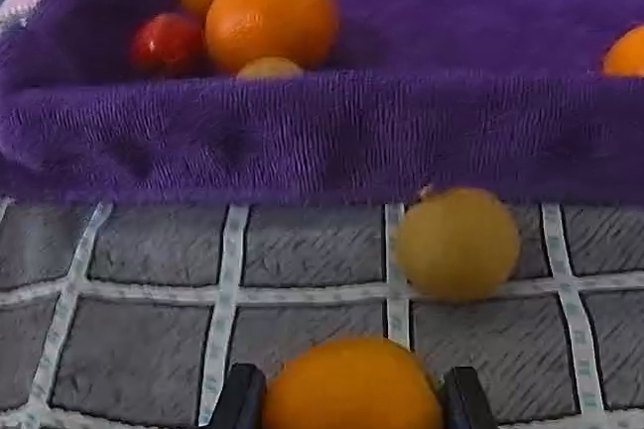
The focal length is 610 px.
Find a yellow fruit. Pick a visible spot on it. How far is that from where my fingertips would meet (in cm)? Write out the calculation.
Where the fingertips would meet: at (357, 397), depth ≈ 12.9 cm
Yellow fruit: at (457, 242), depth ≈ 13.2 cm
Forward = object depth − fingertip depth = 13.2 − 12.9 = 0.3 cm
Right of the fingertips ≈ 2.2 cm
Down from the fingertips ≈ -3.4 cm
Distance = √(forward² + right² + down²) = √(0.3² + 2.2² + (-3.4)²) = 4.1 cm
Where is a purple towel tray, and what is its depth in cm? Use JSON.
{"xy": [471, 150], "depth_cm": 14.7}
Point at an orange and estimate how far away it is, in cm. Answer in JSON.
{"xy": [351, 420], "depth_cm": 10.0}
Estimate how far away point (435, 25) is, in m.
0.21
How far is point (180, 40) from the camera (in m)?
0.19
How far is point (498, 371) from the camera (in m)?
0.13
